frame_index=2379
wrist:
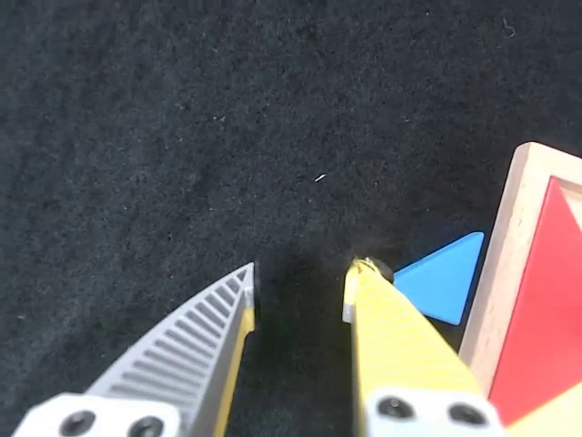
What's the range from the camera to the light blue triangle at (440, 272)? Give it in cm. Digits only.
14.3
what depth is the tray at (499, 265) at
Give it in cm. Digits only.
14.5
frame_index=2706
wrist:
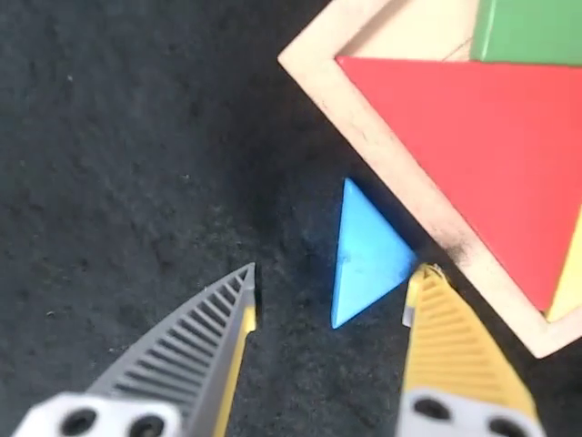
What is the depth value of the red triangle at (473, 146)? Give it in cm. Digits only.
10.8
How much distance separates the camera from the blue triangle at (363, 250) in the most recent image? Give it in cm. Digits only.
12.1
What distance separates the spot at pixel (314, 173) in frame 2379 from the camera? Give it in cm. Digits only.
14.6
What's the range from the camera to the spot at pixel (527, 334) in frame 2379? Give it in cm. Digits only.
14.3
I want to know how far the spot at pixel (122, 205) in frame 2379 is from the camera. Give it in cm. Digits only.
14.0
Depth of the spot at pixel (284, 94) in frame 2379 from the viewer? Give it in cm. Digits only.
14.7
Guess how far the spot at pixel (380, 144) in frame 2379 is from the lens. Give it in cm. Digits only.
14.9
